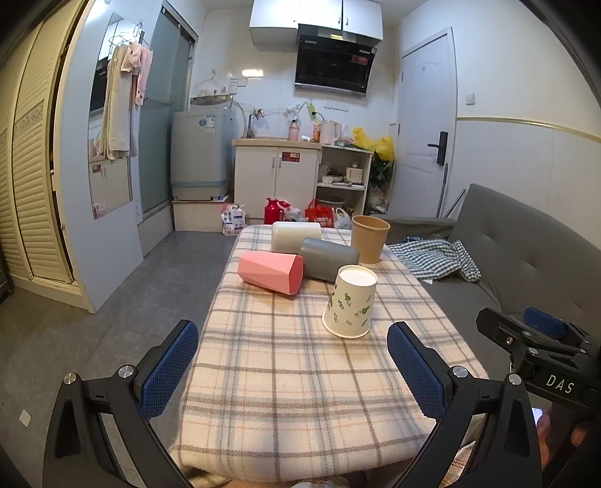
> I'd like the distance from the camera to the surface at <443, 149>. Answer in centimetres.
124.2 cm
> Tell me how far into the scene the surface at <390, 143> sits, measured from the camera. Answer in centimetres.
184.6 cm
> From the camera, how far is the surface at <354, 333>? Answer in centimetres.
29.5 cm
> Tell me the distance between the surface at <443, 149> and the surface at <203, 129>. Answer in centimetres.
183.6 cm
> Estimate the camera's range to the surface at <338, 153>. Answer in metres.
2.021 m
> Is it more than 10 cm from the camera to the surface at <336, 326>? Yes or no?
yes
